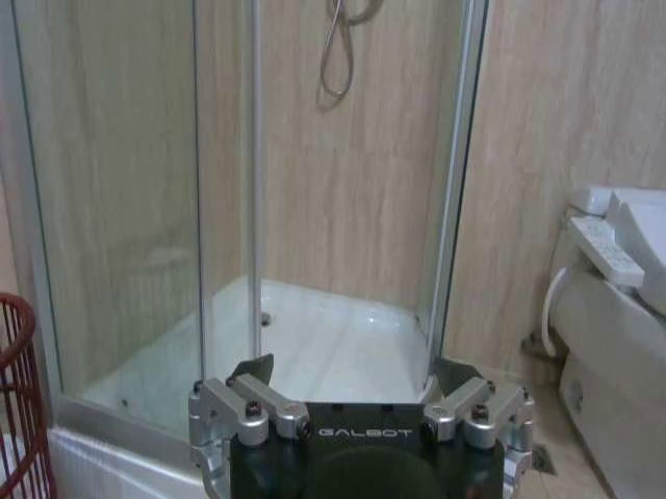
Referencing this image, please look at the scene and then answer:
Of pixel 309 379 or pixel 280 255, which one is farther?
pixel 280 255

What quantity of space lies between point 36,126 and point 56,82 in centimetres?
7.3

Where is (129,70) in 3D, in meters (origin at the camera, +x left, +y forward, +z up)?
(0.387, 0.626, 0.251)

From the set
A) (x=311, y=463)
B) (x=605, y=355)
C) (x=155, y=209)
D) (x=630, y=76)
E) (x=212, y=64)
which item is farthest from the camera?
(x=630, y=76)

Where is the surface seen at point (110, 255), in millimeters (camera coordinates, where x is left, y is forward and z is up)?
(476, 706, -6)

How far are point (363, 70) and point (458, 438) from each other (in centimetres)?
129.2

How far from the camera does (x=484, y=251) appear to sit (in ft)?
4.32

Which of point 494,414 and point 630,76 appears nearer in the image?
point 494,414

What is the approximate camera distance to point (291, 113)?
1.39 m

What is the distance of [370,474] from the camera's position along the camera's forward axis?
12.8 centimetres

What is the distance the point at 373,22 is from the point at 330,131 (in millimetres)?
337

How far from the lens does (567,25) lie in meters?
1.14

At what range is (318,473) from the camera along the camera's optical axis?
0.427 feet

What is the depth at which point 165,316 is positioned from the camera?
2.295 ft

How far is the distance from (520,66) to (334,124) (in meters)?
0.68

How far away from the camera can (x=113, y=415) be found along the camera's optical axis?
75.5 centimetres

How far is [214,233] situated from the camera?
0.64 metres

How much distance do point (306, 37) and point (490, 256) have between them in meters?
0.96

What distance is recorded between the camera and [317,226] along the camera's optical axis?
56.65 inches

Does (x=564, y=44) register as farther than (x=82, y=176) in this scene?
Yes

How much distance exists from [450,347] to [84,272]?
4.052 feet

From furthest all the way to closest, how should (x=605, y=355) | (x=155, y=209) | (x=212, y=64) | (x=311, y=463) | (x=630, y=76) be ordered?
1. (x=630, y=76)
2. (x=605, y=355)
3. (x=155, y=209)
4. (x=212, y=64)
5. (x=311, y=463)

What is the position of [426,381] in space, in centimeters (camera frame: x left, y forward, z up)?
(-25.2, 98.3, -28.0)
